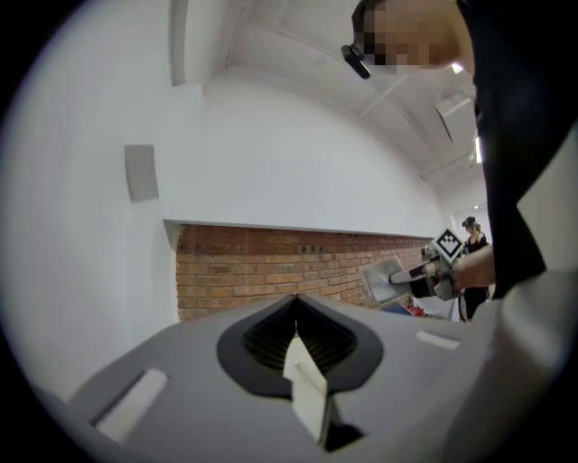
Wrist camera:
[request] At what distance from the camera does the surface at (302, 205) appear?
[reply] 74.3 cm.
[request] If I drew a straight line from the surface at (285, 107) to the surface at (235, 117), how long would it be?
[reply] 46.7 cm.
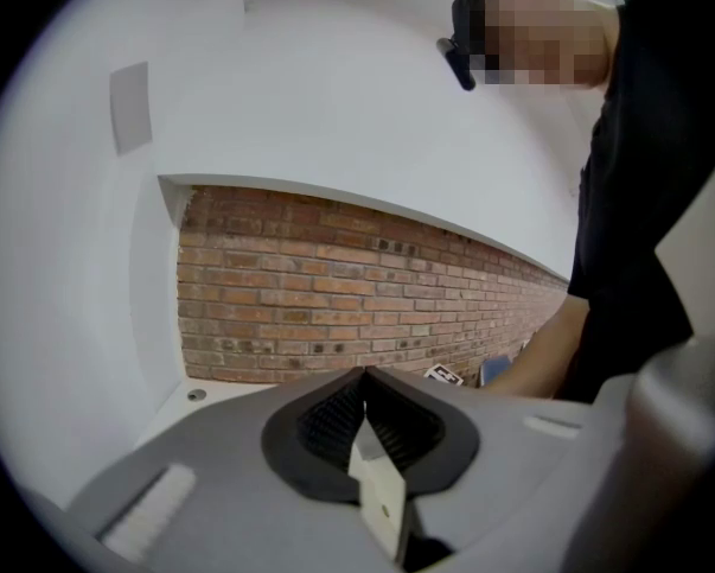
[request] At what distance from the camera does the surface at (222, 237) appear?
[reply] 48.9 cm.
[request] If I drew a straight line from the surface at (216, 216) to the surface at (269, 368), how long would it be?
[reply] 55.7 cm.
